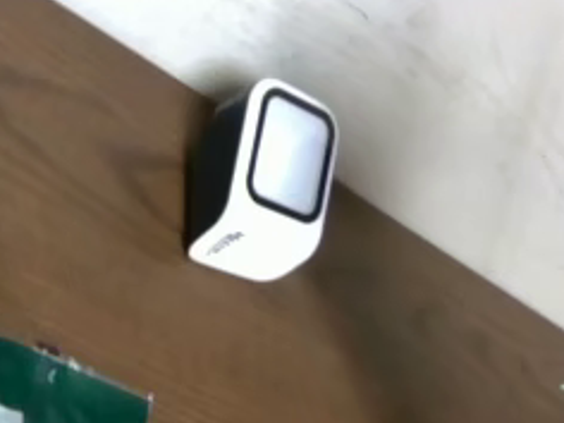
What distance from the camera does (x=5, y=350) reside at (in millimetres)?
426

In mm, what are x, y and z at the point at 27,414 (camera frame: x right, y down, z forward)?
(-143, 114, 414)

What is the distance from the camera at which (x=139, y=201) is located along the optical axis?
1.799ft

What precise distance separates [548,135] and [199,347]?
0.34 metres

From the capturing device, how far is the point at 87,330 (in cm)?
47.4

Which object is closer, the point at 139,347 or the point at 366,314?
the point at 139,347

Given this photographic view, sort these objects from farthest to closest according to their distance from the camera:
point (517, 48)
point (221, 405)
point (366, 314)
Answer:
point (366, 314)
point (517, 48)
point (221, 405)

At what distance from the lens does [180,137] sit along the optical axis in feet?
1.98

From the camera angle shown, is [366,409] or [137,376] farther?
[366,409]

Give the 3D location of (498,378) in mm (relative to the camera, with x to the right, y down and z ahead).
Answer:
(208, 166, 799)

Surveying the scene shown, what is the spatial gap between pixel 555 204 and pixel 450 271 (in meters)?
0.12

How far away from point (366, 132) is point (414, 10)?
0.421 ft

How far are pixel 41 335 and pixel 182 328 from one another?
0.11m

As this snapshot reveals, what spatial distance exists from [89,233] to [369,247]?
0.991 feet

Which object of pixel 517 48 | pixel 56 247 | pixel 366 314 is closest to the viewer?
pixel 56 247

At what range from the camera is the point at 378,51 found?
604mm

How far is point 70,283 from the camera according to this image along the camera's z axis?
479 mm

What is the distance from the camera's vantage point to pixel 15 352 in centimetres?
42.9

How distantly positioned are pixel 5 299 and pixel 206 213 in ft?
0.53

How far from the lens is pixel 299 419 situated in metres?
0.58

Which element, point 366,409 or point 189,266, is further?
point 366,409

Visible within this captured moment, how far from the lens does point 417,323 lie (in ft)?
2.41

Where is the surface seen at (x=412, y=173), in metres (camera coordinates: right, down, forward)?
(0.110, -0.032, 0.719)
